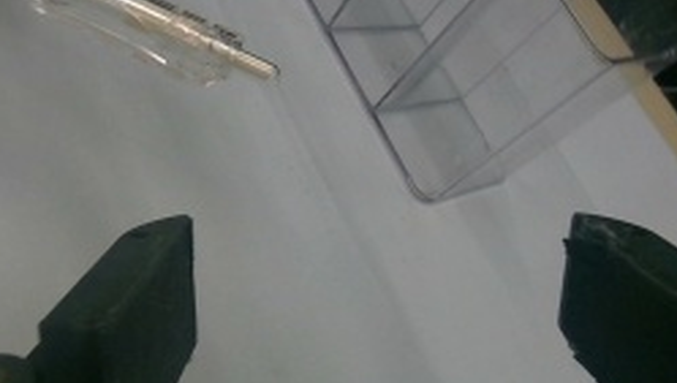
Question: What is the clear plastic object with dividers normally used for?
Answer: It is normally used for holding and sorting small items in separate compartments.

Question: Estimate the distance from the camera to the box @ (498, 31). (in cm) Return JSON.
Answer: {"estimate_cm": 19}

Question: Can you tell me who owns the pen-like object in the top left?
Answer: No, I can't tell who owns it from this photo.

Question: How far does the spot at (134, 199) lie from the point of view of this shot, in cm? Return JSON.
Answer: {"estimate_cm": 17}

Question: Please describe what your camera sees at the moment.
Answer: I'm looking at a pale, whitish surface with a clear, divided plastic container at the upper right and a transparent pen-like object at the upper left. My two dark gripper fingers are visible in the lower corners, spread apart with nothing between them. A tan edge and a dark area show in the upper right corner.

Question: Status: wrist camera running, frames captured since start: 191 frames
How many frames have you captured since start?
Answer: I have captured 191 frames since start.

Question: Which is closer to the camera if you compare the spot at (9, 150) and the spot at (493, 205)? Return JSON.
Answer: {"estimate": "spot at (9, 150)"}

